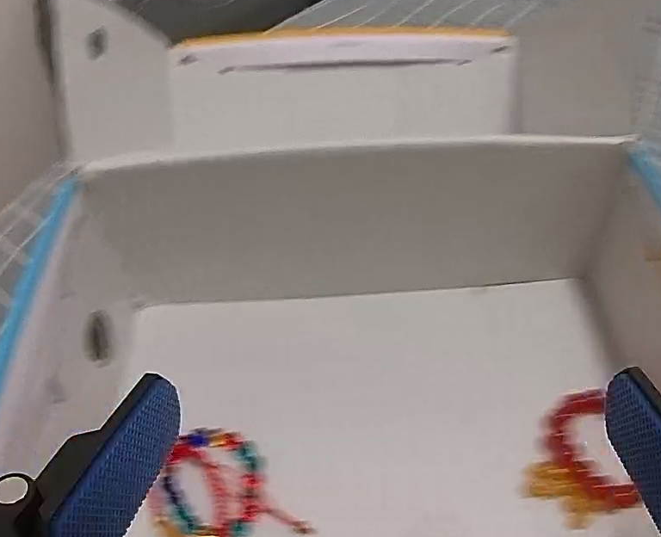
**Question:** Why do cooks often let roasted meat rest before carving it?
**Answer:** Resting helps the meat hold on to its juices when it is cut.

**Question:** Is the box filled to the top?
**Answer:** No, it's mostly empty.

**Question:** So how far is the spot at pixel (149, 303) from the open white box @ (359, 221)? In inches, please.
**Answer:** 6.5 inches

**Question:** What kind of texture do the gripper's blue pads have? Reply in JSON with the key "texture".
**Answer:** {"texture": "fine grid of small bumps"}

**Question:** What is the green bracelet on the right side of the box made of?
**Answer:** It's red, not green, and looks beaded.

